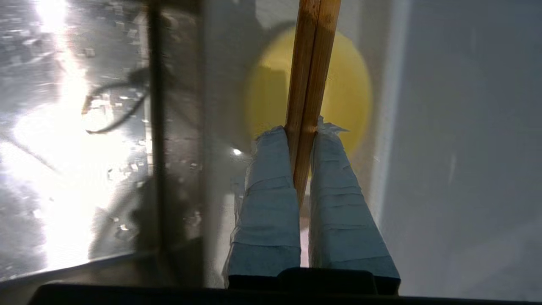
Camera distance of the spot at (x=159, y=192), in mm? 427
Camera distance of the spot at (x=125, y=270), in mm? 413
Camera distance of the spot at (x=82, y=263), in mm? 395
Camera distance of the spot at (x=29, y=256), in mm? 366
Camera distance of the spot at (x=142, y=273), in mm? 417
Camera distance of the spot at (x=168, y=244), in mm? 425
